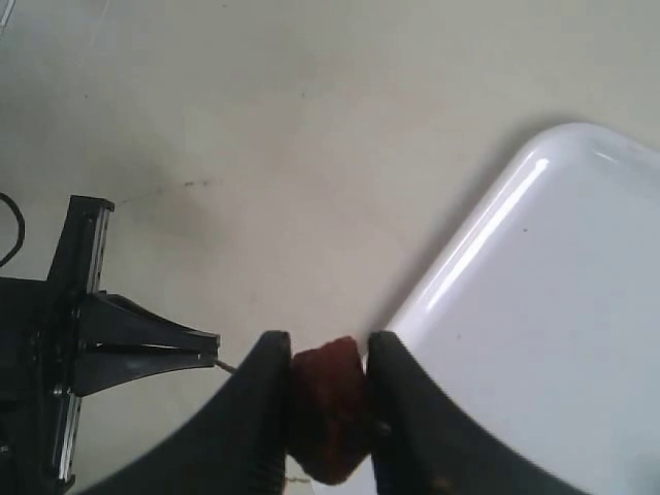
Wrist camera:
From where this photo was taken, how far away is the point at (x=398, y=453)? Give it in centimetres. 8.2 centimetres
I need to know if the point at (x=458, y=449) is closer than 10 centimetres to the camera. Yes
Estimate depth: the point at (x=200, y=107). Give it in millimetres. 492 millimetres
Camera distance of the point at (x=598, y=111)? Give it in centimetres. 26.1 centimetres
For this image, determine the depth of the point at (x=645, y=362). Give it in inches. 8.9 inches
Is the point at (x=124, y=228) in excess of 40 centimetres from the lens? Yes
